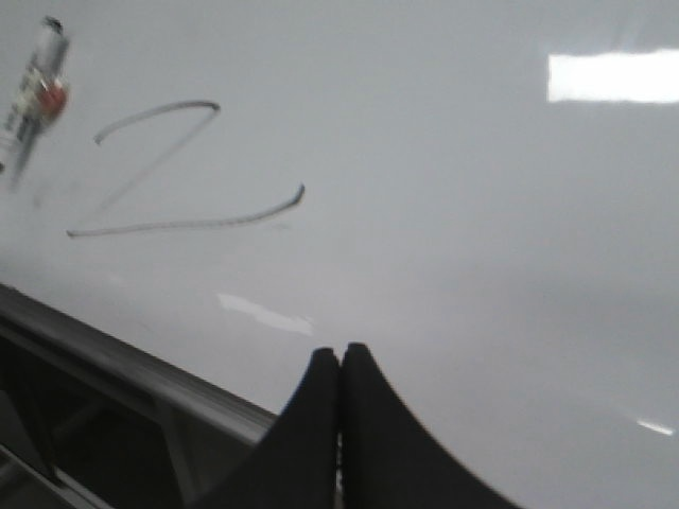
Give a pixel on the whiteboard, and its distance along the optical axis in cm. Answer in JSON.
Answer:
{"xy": [477, 234], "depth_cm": 25.5}

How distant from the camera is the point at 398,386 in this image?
0.833 ft

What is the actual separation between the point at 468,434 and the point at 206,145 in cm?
23.7

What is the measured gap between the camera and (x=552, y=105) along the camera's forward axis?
255 millimetres

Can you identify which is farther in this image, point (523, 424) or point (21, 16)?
point (21, 16)

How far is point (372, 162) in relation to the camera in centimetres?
28.9

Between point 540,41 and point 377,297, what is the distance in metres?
0.154

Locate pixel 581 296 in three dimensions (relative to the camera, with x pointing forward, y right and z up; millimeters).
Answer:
(229, 104, -23)

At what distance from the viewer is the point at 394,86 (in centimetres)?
29.4

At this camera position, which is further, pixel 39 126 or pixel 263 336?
pixel 39 126

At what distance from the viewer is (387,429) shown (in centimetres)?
7.9

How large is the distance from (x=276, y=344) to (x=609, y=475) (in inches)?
6.61

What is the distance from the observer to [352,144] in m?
0.297

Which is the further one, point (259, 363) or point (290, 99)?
point (290, 99)

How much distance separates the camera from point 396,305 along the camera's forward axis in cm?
26.4

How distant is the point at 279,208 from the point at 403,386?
4.95 inches

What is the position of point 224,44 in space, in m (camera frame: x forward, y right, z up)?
(0.358, -0.082, 0.137)

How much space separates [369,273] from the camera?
274mm
